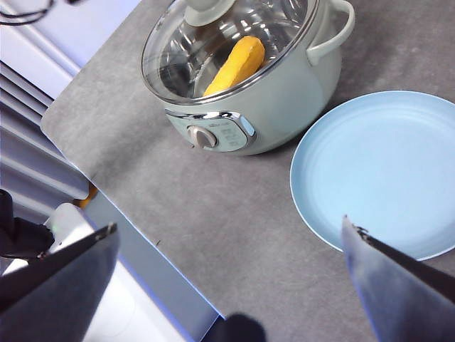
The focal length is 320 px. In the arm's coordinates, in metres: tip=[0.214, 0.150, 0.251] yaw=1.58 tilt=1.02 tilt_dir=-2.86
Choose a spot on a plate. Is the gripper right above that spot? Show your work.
Plate: at (384, 172)
Going straight down, the gripper lands at: (325, 322)
Offset right in the picture ≈ 0.088 m
Offset up in the picture ≈ 0.145 m
Picture right, in the arm's axes = (cos(yaw), sin(yaw)) = (cos(1.58), sin(1.58)) = (-0.009, 1.000)
Picture up, in the arm's axes = (-sin(yaw), cos(yaw)) = (-1.000, -0.009)
Move = offset right × picture right + offset up × picture up = 0.088 × (-0.009, 1.000) + 0.145 × (-1.000, -0.009) = (-0.146, 0.087) m
New position = tip + move = (0.214, 0.150) + (-0.146, 0.087) = (0.068, 0.237) m
Distance to move = √((-0.146)² + 0.087²) = 0.170 m
Lined up (within 0.02 m)? 0.170 ≥ 0.02, so no
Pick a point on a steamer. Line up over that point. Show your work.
Steamer: at (270, 100)
Going straight down, the gripper lands at: (325, 322)
Offset right in the picture ≈ -0.010 m
Offset up in the picture ≈ 0.205 m
Picture right, in the arm's axes = (cos(yaw), sin(yaw)) = (cos(1.58), sin(1.58)) = (-0.009, 1.000)
Picture up, in the arm's axes = (-sin(yaw), cos(yaw)) = (-1.000, -0.009)
Move = offset right × picture right + offset up × picture up = -0.010 × (-0.009, 1.000) + 0.205 × (-1.000, -0.009) = (-0.205, -0.012) m
New position = tip + move = (0.214, 0.150) + (-0.205, -0.012) = (0.009, 0.138) m
Distance to move = √((-0.205)² + (-0.012)²) = 0.205 m
Already lined up (within 0.02 m)? 0.205 ≥ 0.02, so no
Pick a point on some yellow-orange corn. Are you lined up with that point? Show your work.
Yellow-orange corn: at (238, 63)
Going straight down, the gripper lands at: (325, 322)
Offset right in the picture ≈ -0.052 m
Offset up in the picture ≈ 0.301 m
Picture right, in the arm's axes = (cos(yaw), sin(yaw)) = (cos(1.58), sin(1.58)) = (-0.009, 1.000)
Picture up, in the arm's axes = (-sin(yaw), cos(yaw)) = (-1.000, -0.009)
Move = offset right × picture right + offset up × picture up = -0.052 × (-0.009, 1.000) + 0.301 × (-1.000, -0.009) = (-0.301, -0.055) m
New position = tip + move = (0.214, 0.150) + (-0.301, -0.055) = (-0.087, 0.095) m
Distance to move = √((-0.301)² + (-0.055)²) = 0.306 m
Lined up (within 0.02 m)? 0.306 ≥ 0.02, so no
